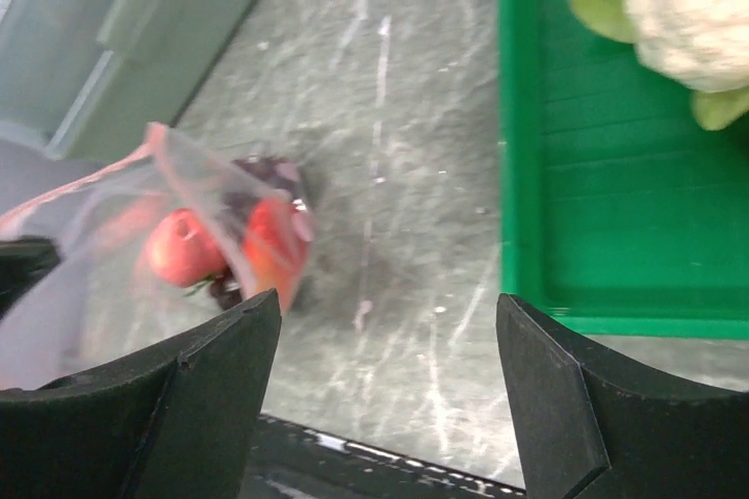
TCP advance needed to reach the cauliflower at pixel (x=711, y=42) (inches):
7.4
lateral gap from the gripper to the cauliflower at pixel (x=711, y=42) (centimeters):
19.0 right
